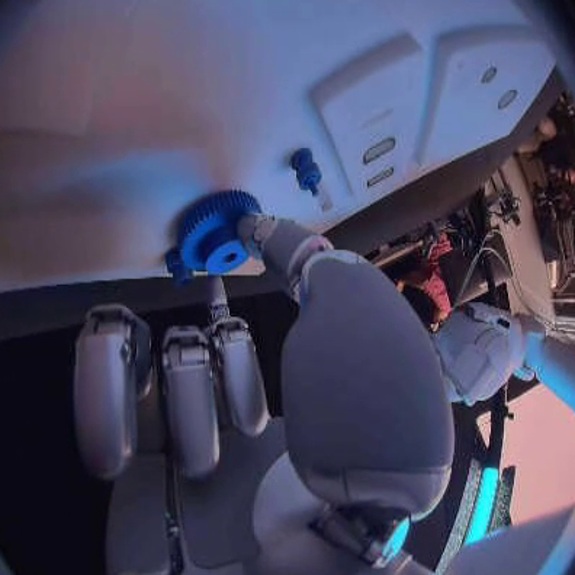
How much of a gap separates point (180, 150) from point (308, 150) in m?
0.068

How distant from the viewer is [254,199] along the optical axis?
120 millimetres

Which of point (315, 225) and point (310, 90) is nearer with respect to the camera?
point (310, 90)

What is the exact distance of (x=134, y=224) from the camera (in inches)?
3.44

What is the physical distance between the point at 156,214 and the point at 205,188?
0.031 m

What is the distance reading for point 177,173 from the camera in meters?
0.078

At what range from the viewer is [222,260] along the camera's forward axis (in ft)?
0.410

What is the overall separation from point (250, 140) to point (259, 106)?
1.6 centimetres

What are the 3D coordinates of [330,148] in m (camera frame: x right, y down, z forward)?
(0.027, -0.068, 0.108)

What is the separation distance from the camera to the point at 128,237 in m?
0.093

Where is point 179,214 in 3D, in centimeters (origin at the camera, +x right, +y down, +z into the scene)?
(-6.3, -3.6, 10.3)

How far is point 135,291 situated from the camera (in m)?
0.166

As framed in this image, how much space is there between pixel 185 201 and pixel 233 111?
0.167 ft

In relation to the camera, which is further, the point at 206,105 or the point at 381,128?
the point at 381,128

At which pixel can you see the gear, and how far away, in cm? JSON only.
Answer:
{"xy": [212, 234], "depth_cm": 11.3}

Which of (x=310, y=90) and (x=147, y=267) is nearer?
(x=310, y=90)

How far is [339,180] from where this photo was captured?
14.5 centimetres

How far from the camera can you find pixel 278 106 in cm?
7.1
